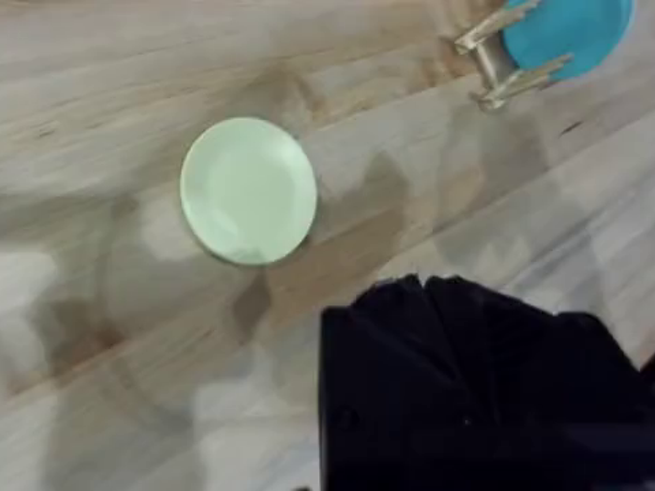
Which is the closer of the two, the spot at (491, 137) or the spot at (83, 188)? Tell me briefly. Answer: It's the spot at (83, 188).
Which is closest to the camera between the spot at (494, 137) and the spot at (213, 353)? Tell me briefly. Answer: The spot at (213, 353) is closer to the camera.
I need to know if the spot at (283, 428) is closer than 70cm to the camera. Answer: Yes
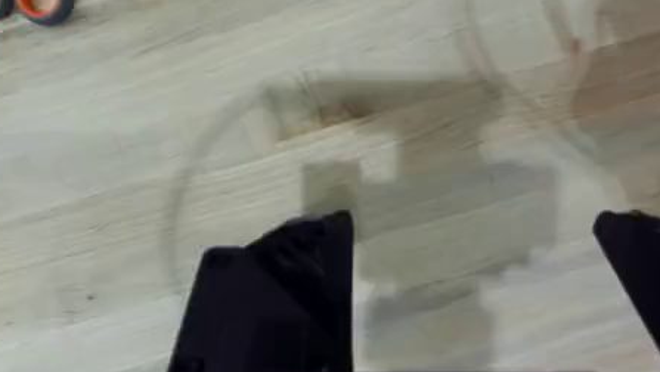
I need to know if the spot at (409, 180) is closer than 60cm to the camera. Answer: Yes
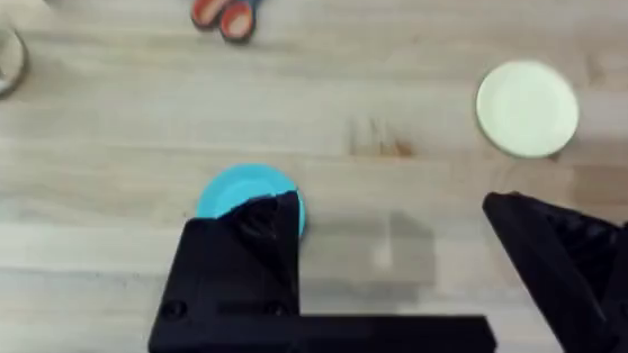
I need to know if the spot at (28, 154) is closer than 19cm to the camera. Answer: No
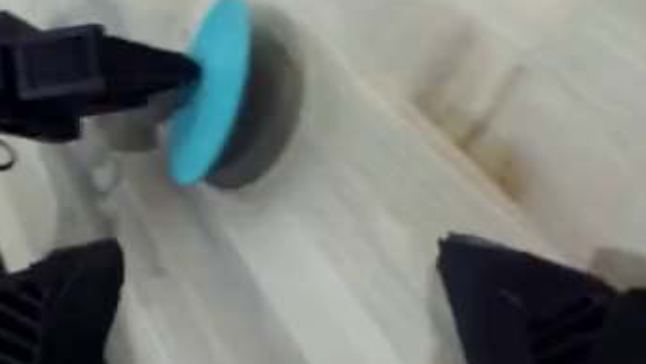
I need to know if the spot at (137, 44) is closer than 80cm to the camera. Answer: Yes
